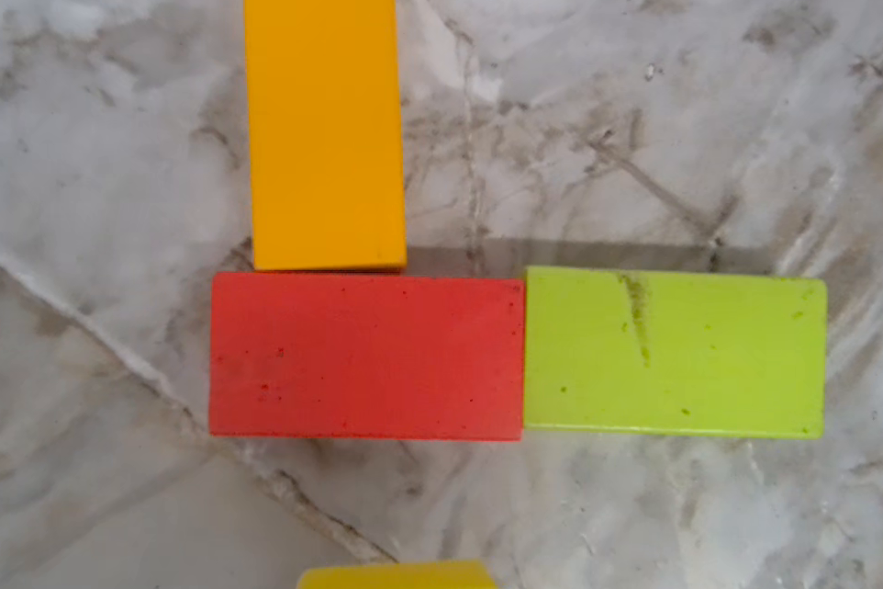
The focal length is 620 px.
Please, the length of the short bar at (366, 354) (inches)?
2.4
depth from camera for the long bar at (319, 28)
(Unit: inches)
4.8
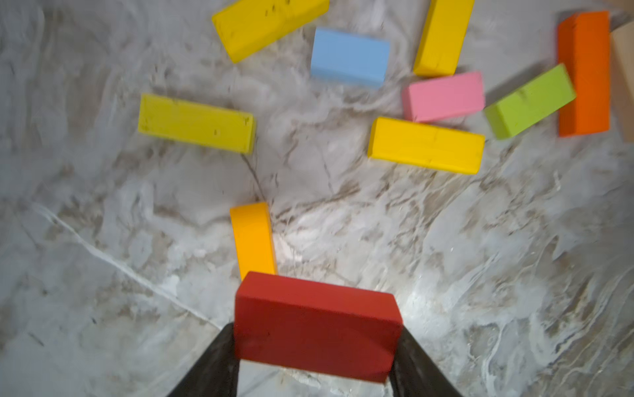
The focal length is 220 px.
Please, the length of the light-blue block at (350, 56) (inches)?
2.4
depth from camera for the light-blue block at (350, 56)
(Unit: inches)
7.1
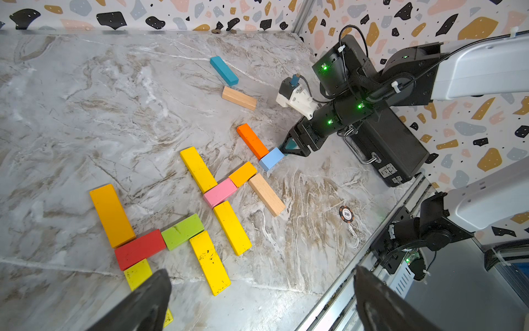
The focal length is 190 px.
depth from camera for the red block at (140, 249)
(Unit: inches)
10.6
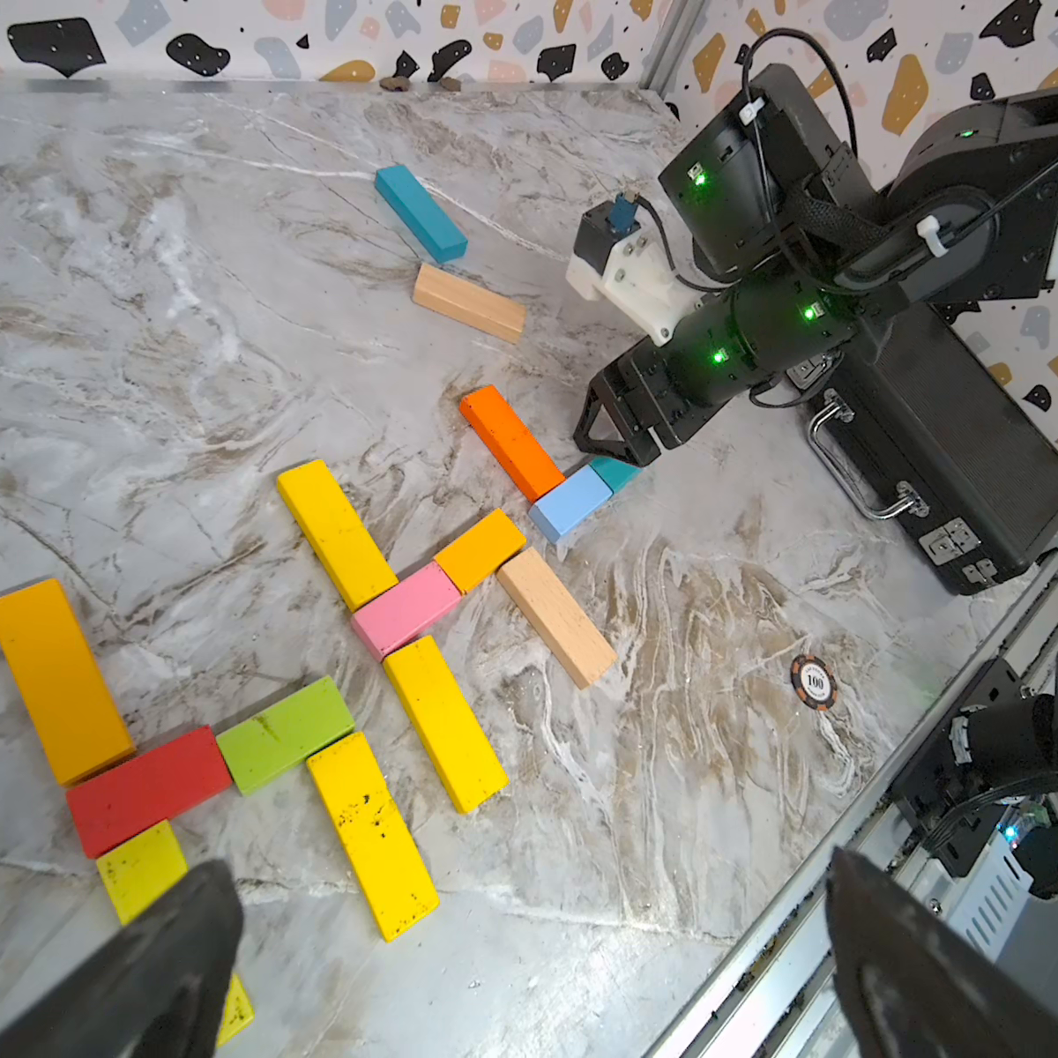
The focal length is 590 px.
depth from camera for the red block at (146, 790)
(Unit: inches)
10.6
